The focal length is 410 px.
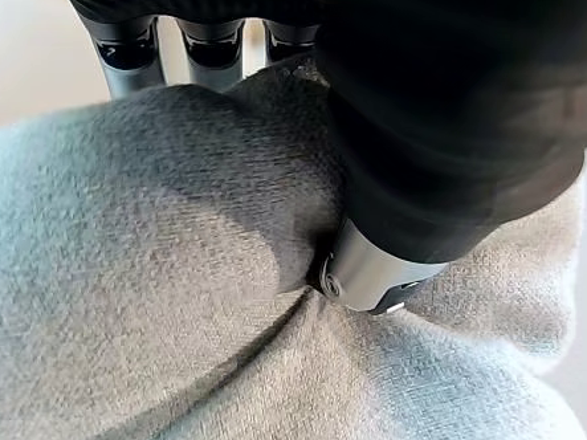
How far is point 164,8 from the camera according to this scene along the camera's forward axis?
0.290 ft

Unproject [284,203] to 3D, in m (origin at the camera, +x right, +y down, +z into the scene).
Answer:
(-0.002, -0.003, 0.076)

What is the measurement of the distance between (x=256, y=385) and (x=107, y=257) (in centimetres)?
4.2

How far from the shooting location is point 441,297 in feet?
0.351

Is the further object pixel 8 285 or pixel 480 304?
pixel 480 304

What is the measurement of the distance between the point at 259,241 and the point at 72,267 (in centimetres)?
3.6

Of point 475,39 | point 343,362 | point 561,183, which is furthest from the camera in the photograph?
point 343,362

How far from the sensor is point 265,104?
82mm

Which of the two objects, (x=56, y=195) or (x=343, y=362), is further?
(x=343, y=362)

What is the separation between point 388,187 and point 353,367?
5.3 cm

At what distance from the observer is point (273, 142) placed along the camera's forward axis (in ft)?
0.254

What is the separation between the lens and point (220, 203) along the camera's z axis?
75 millimetres

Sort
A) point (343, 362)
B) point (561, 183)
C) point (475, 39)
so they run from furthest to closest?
point (343, 362) > point (561, 183) > point (475, 39)

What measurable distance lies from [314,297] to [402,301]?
0.066ft

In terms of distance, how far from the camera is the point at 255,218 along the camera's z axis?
7.5cm

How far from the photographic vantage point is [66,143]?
0.258 feet

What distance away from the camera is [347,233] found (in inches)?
3.06

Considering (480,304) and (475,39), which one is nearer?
(475,39)

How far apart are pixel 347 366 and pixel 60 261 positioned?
0.069 m

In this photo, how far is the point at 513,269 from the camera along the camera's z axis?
0.107 metres

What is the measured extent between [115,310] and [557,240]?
0.106 metres

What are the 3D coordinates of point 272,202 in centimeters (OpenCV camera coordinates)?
(-0.4, -0.3, 7.6)

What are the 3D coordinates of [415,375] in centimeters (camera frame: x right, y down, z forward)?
(3.0, 3.8, 10.4)
